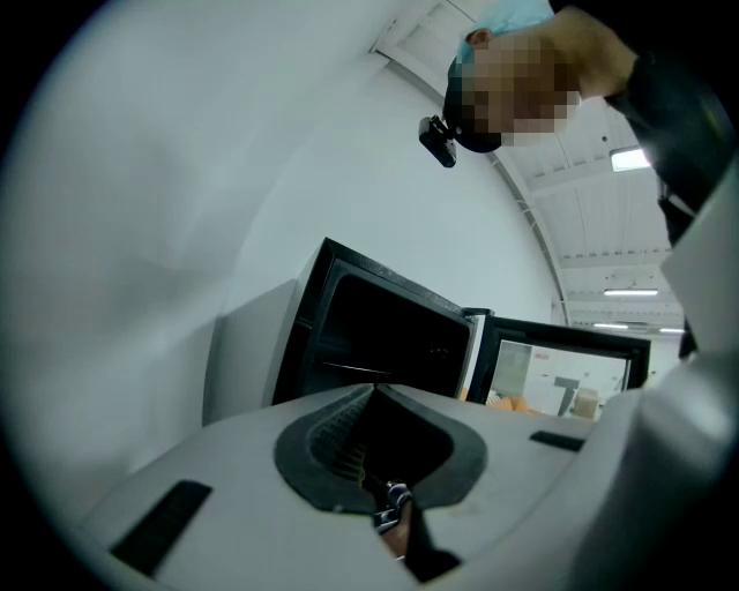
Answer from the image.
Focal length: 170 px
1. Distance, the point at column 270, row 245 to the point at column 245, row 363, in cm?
35 cm.
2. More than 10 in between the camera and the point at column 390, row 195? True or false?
True.
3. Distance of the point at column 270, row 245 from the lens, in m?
0.46 m.
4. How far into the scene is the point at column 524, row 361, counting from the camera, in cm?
27 cm.
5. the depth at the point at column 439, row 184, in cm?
85 cm.
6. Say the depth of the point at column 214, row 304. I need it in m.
0.37 m.
